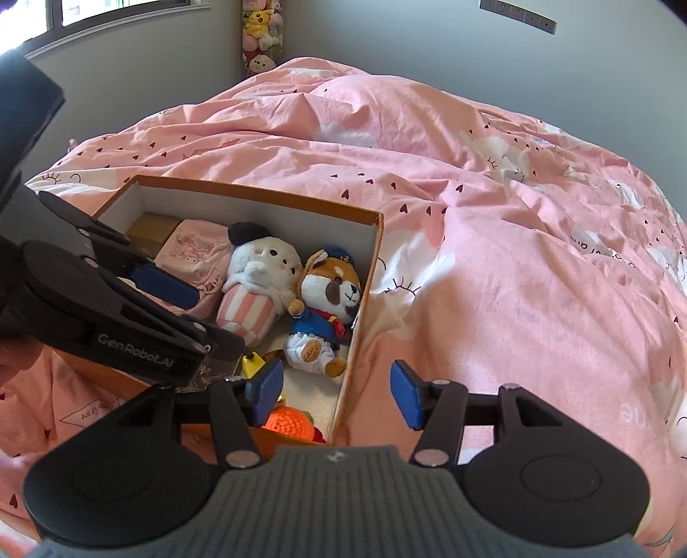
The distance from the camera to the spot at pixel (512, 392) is 7.8 centimeters.
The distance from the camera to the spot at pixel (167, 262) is 29.7 centimeters.
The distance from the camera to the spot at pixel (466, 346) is 24.3 centimeters.
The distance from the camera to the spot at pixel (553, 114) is 133.3 centimeters.
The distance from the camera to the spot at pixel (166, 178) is 31.2 centimeters.
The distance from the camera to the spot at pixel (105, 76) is 91.6 centimeters.
